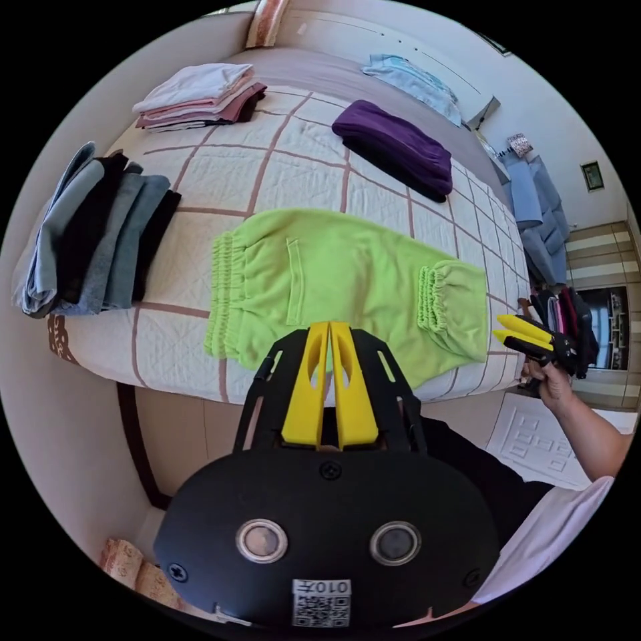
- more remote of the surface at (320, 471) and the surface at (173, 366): surface at (173, 366)
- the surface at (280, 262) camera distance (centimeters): 30
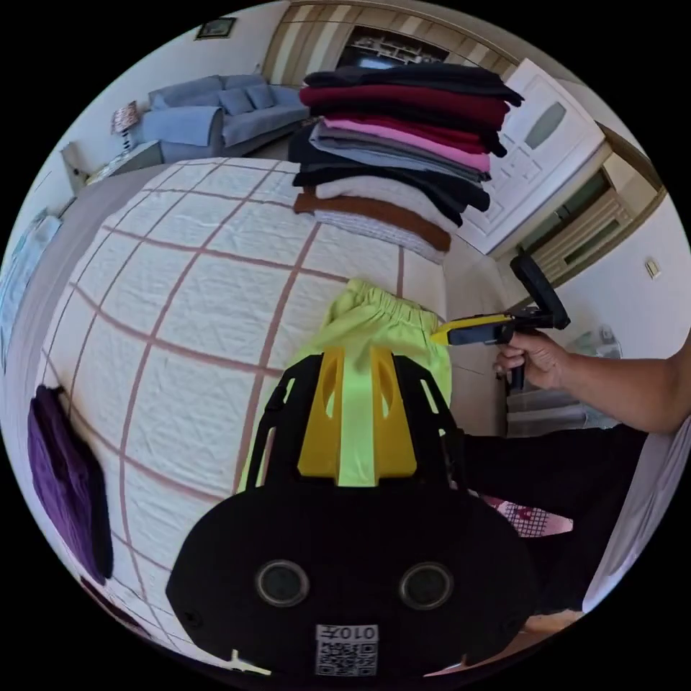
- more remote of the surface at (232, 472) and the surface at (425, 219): surface at (425, 219)
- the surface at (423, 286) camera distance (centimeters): 44
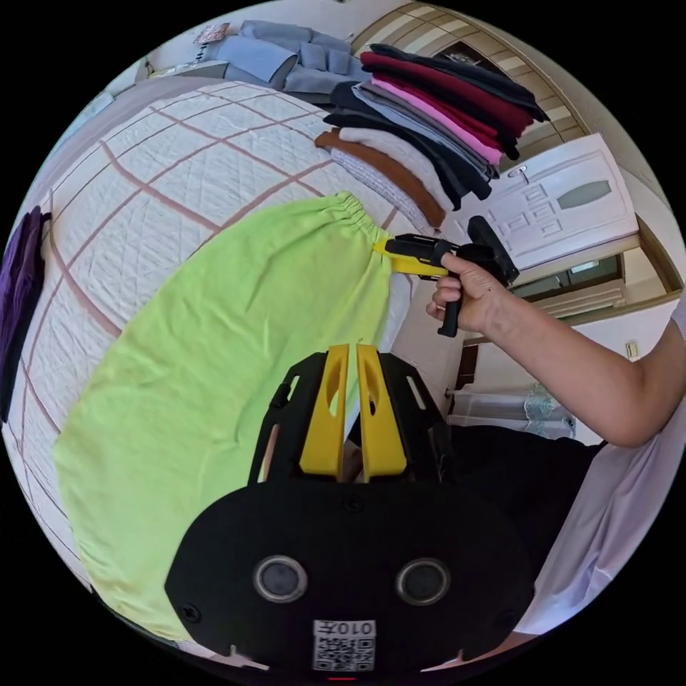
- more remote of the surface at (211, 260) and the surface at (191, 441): surface at (211, 260)
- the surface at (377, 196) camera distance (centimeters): 41
